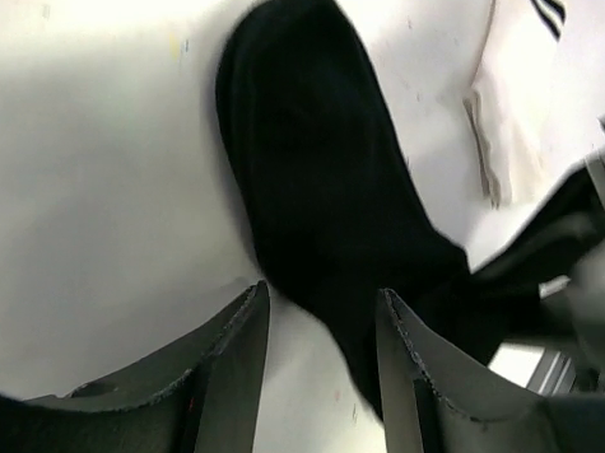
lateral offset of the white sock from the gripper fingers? 0.099 m right
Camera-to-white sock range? 0.280 m
